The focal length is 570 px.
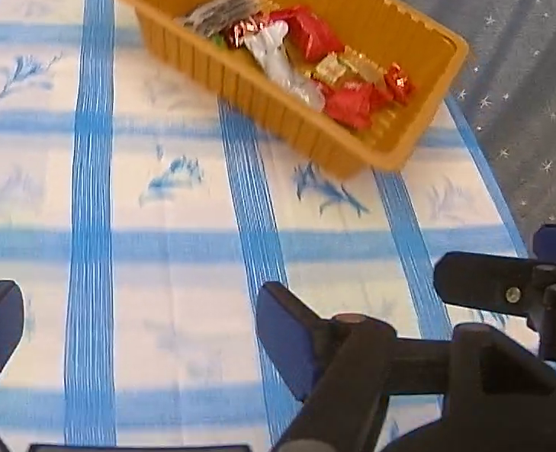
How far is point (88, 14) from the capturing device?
49.3cm

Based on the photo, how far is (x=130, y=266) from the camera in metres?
0.364

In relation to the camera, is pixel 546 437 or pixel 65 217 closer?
pixel 546 437

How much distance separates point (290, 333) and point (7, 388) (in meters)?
0.243

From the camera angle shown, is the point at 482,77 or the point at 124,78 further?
the point at 482,77

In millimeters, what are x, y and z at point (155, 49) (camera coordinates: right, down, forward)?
(-104, -154, 474)

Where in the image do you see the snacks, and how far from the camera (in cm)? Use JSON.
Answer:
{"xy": [313, 30], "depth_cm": 51.5}

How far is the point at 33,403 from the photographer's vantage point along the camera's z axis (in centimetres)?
29.4

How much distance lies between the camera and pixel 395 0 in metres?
0.522

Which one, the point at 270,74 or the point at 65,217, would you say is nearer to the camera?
the point at 65,217

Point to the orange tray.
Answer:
(377,141)

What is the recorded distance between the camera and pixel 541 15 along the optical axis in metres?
0.994

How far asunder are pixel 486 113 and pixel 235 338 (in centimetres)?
103.1

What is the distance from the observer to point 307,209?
0.433 m

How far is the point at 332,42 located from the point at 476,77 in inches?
28.14

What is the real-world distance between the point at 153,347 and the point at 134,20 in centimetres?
32.3

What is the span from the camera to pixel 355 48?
55.7 centimetres

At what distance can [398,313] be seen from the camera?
40.1cm

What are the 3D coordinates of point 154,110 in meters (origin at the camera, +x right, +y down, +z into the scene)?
(-0.099, -0.094, 0.449)
